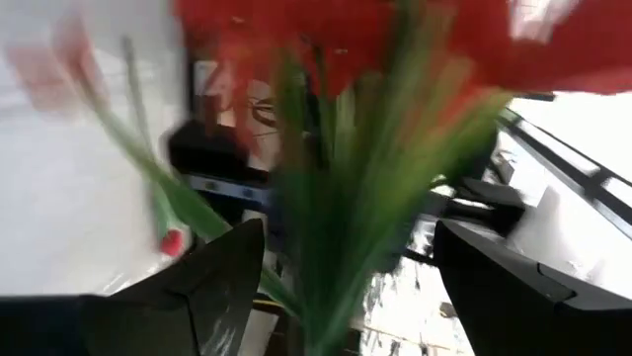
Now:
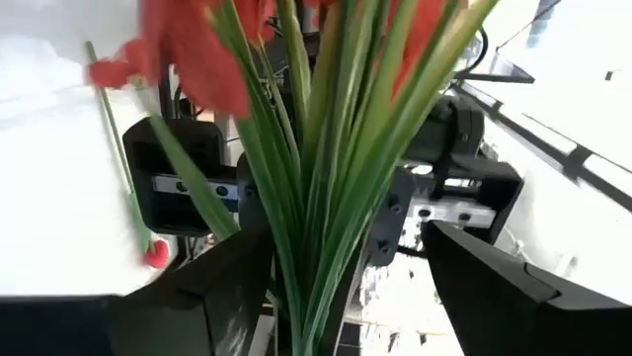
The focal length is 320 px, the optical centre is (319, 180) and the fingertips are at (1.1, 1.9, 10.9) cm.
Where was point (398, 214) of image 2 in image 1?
[406, 229]
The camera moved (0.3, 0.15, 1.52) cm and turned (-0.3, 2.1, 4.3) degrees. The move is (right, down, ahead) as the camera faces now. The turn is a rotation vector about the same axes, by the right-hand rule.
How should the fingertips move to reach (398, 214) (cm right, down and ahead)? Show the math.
Same point in image 1: (406, 229)
Lens distortion: small
Corrected for the turn = (406, 229) rotated by (0.3, -2.1, -4.3) degrees = (397, 221)
Parallax in y = 221 - 214 = 7 px, too small to triangulate
Depth: about 14.2 cm
Right of the camera = (x - centre x) * depth / focal length = (398 - 319) * 14.2 / 320 = 3.5 cm
Down from the camera = (y - centre y) * depth / focal length = (214 - 180) * 14.2 / 320 = 1.5 cm
Offset = (right, down, depth) - fingertips = (3.5, 1.5, 14.2) - (1.1, 1.9, 10.9) = (2.4, -0.4, 3.3) cm
If I closed now, would that point be between the fingertips? no
